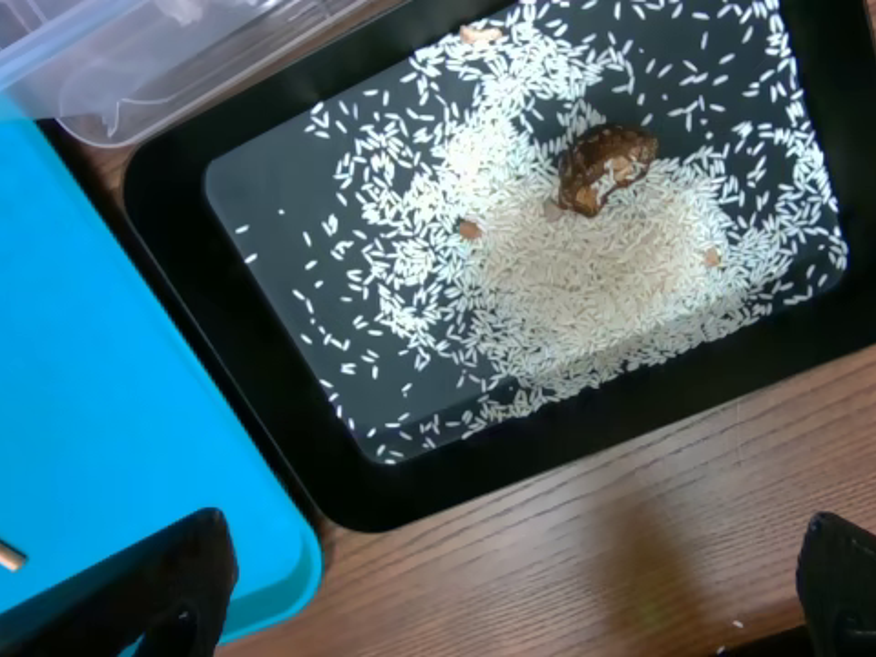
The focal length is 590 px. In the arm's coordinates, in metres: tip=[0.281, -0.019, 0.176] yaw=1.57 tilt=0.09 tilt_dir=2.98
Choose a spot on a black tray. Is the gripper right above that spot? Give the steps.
Black tray: pixel (375, 495)
Where the gripper would land: (510, 269)
Gap right in the picture: about -0.066 m
Gap up in the picture: about -0.109 m
Picture right, in the arm's axes = (cos(yaw), sin(yaw)) = (cos(1.57), sin(1.57)) = (0.001, 1.000)
Picture up, in the arm's axes = (-sin(yaw), cos(yaw)) = (-1.000, 0.001)
Move = gap right * picture right + gap up * picture up = -0.066 * (0.001, 1.000) + (-0.109) * (-1.000, 0.001) = (0.109, -0.066) m
Goal = tip + move = (0.281, -0.019) + (0.109, -0.066) = (0.390, -0.085) m
Length of the move = sqrt(0.109^2 + (-0.066)^2) = 0.127 m
Lined up (within 0.02 m)? 0.127 >= 0.02, so no
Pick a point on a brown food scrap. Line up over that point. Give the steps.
Brown food scrap: pixel (614, 148)
Where the gripper would land: (510, 269)
Gap right in the picture: about 0.040 m
Gap up in the picture: about 0.053 m
Picture right, in the arm's axes = (cos(yaw), sin(yaw)) = (cos(1.57), sin(1.57)) = (0.001, 1.000)
Picture up, in the arm's axes = (-sin(yaw), cos(yaw)) = (-1.000, 0.001)
Move = gap right * picture right + gap up * picture up = 0.040 * (0.001, 1.000) + 0.053 * (-1.000, 0.001) = (-0.053, 0.040) m
Goal = tip + move = (0.281, -0.019) + (-0.053, 0.040) = (0.228, 0.021) m
Length of the move = sqrt((-0.053)^2 + 0.040^2) = 0.066 m
Lined up before moving (within 0.02 m)? 0.066 >= 0.02, so no
